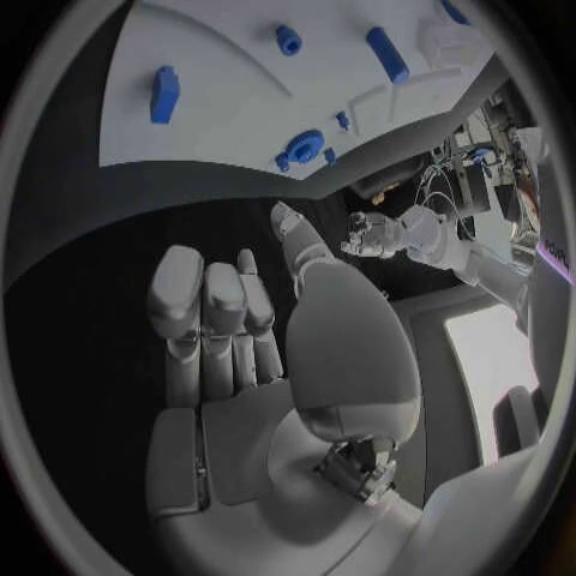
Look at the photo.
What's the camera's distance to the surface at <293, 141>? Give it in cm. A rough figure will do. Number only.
19

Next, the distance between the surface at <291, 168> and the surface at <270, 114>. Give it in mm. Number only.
163

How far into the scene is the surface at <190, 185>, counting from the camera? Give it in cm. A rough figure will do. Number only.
19

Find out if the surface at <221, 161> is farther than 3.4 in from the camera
yes

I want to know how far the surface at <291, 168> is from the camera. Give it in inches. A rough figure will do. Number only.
11

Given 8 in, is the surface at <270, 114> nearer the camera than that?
yes

